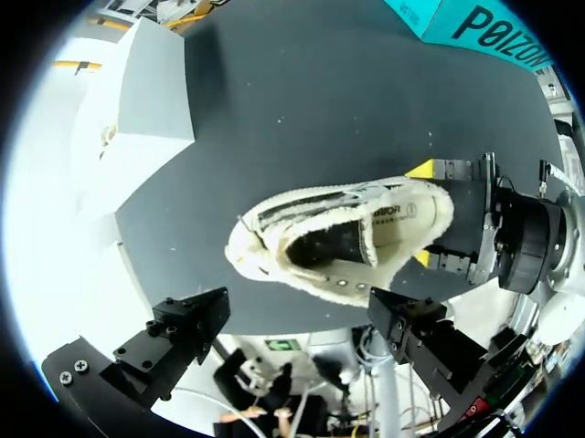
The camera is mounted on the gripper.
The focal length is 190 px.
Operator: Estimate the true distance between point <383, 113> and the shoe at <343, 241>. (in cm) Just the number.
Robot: 16.5
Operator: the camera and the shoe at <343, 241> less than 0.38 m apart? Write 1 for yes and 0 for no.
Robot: 1
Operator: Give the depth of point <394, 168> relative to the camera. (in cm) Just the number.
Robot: 20.5
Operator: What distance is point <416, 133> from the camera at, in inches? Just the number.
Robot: 7.4
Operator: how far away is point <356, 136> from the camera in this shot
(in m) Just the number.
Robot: 0.206
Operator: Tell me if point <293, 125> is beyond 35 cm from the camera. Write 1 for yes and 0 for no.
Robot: 0
